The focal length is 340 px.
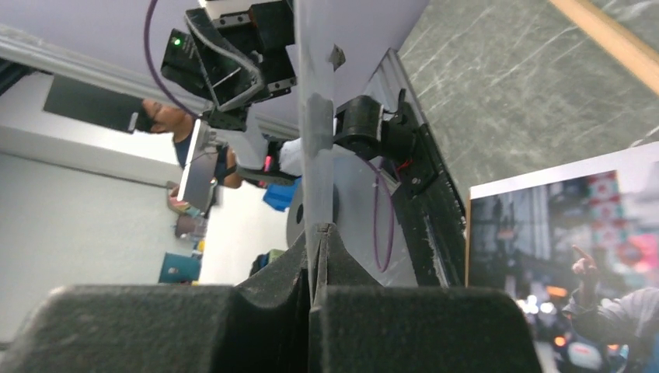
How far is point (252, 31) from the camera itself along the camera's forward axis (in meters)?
0.375

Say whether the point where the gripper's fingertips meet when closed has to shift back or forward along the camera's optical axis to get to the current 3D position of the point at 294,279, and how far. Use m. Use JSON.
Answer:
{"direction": "back", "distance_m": 0.068}

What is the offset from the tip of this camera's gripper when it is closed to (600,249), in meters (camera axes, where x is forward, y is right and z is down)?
(0.145, 0.240, 0.039)

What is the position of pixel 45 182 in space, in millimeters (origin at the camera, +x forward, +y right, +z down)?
(2915, -2536, -24)

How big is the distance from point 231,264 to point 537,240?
2740mm

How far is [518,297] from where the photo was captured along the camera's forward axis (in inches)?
13.86

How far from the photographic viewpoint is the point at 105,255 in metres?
2.791

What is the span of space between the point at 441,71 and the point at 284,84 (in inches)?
12.73

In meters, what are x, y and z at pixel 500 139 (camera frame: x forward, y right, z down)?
(0.432, 0.212, -0.058)

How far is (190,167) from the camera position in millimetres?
981

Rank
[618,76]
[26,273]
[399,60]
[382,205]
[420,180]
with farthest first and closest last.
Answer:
[26,273], [399,60], [382,205], [420,180], [618,76]

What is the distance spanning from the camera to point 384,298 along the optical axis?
33 mm

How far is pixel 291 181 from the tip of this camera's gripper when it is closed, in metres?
0.581

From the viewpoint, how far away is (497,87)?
1.499 ft

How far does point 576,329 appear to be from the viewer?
29.6cm

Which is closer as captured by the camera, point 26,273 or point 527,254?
point 527,254

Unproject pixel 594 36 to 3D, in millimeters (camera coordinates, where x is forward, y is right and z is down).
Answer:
(328, 255, -146)

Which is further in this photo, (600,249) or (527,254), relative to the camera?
(527,254)

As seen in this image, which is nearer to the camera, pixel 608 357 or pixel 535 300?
pixel 608 357

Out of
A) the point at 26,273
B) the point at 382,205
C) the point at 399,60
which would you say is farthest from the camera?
the point at 26,273

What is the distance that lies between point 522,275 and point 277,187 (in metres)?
0.844

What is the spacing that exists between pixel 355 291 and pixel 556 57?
1.508 feet

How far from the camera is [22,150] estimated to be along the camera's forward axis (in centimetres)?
291.9

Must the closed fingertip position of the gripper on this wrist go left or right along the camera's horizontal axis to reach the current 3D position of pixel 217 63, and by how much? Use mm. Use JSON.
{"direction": "left", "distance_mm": 113}

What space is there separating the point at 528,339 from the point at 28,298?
3464 mm

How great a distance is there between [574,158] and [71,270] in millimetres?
3373

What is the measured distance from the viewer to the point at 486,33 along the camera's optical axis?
49.9cm
